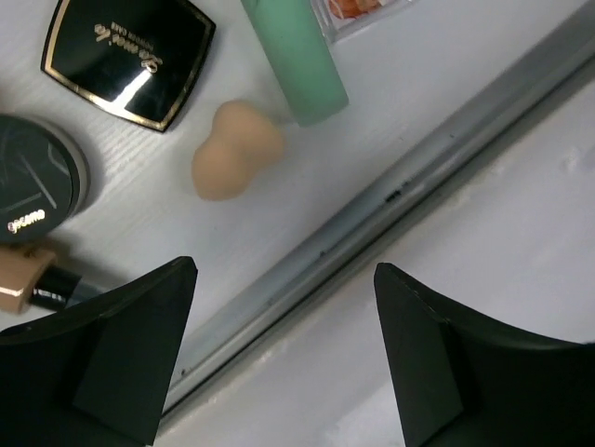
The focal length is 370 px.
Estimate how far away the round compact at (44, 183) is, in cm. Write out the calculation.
Real span ≈ 5.4 cm
Endpoints: (44, 123), (44, 235)
Span in pixels = 235 − 123 = 112 px
Depth = focal length × real span / span in pixels = 370 × 5.4 / 112 = 17.8 cm
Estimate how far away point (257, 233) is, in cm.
23.1
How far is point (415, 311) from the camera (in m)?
0.098
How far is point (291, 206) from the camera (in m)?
0.231
